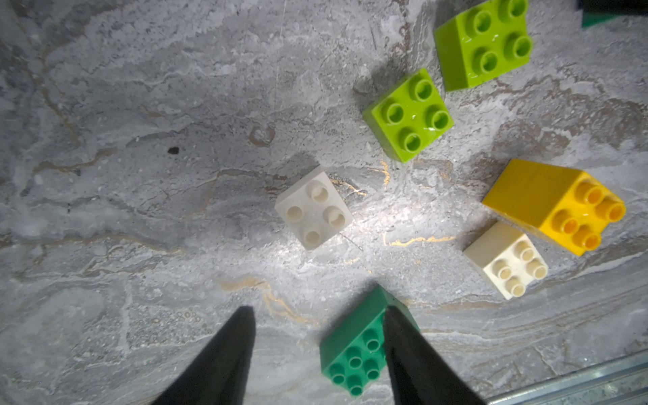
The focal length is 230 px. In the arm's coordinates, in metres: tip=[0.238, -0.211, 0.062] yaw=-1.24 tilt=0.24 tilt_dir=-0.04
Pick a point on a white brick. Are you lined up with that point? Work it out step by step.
White brick: at (314, 207)
Spot straight below the gripper: (312, 254)
Gap right in the picture ~ -0.001 m
Gap up in the picture ~ 0.037 m
Picture right, in the arm's axes = (cos(yaw), sin(yaw)) = (cos(-1.24), sin(-1.24)) = (0.325, -0.946)
Picture up, in the arm's axes = (-sin(yaw), cos(yaw)) = (0.946, 0.325)
Move = gap right * picture right + gap up * picture up = -0.001 * (0.325, -0.946) + 0.037 * (0.946, 0.325) = (0.035, 0.013) m
New position = tip + move = (0.238, -0.211) + (0.035, 0.013) = (0.273, -0.198) m
Length of the move = sqrt(0.035**2 + 0.013**2) = 0.037 m
Lined up (within 0.02 m)? 0.037 >= 0.02, so no
